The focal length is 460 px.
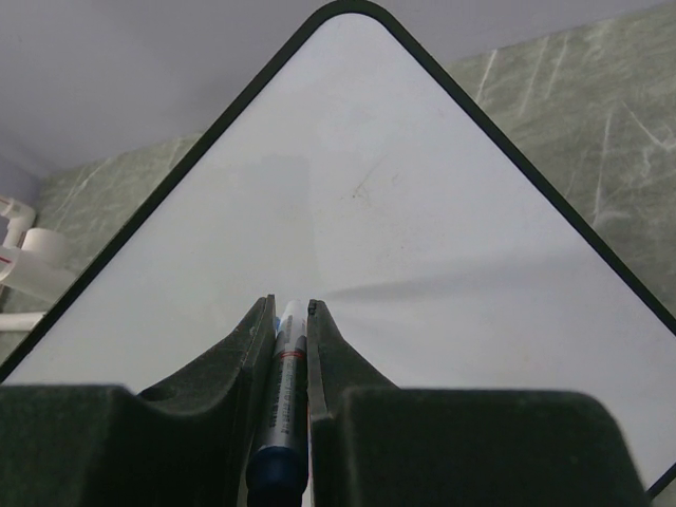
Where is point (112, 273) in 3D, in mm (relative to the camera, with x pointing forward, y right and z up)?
(198, -101, -9)

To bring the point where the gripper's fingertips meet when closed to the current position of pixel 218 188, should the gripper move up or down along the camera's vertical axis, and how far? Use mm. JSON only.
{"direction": "up", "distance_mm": 46}

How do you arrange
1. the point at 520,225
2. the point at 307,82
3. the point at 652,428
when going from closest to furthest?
the point at 307,82 → the point at 520,225 → the point at 652,428

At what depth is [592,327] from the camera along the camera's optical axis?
0.776 ft

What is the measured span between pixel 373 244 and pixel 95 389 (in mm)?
179

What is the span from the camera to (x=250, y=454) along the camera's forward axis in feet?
0.244

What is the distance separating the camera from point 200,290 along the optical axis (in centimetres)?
20.3

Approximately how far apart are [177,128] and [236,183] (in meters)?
0.505

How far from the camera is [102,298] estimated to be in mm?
199

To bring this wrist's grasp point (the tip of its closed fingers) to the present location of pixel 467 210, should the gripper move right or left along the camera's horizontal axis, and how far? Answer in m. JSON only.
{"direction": "right", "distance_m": 0.073}

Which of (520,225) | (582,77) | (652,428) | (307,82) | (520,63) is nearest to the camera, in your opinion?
(307,82)

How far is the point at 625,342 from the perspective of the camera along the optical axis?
0.793 ft

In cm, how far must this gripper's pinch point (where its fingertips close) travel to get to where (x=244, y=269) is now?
6.1

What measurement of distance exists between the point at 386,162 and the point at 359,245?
3.8 centimetres

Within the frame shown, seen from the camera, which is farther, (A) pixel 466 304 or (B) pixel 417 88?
(A) pixel 466 304

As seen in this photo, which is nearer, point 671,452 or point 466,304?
point 466,304

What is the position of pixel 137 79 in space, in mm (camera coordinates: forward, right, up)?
(562, -254, 220)

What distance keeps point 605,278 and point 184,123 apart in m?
0.560

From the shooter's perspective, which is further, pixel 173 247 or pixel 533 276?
pixel 533 276

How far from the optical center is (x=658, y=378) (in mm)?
247

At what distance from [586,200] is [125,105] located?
0.565 meters

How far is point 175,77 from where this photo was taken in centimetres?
54.9

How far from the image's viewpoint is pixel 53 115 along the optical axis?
2.123ft

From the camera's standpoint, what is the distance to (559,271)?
22.4 cm

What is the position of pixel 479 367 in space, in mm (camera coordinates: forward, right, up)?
(231, 69, -56)

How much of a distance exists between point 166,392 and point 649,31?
1.569 feet

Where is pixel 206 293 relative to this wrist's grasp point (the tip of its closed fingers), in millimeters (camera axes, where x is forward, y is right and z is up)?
(55, -45, 0)
